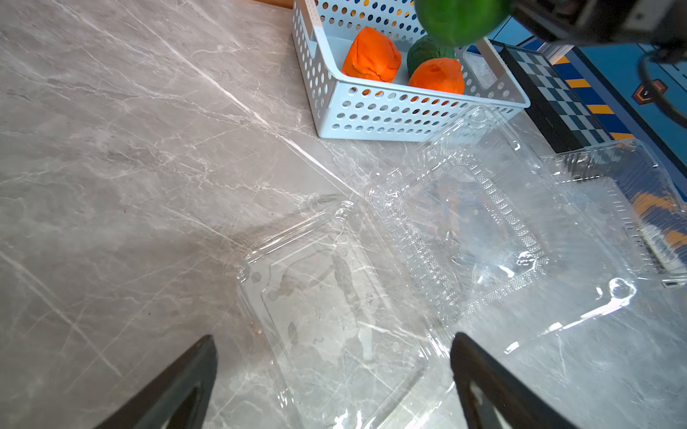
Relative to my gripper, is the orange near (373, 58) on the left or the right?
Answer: right
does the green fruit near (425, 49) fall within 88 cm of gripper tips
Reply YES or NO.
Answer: YES.
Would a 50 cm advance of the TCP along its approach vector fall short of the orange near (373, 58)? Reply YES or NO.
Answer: NO.
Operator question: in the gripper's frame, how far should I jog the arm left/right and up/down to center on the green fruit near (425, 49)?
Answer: Right by 13.2 cm / up by 12.8 cm.
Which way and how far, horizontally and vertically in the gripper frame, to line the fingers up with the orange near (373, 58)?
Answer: Right by 4.5 cm / up by 11.2 cm.
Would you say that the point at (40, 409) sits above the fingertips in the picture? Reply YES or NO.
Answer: NO.
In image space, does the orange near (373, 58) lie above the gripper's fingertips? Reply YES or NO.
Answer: YES.
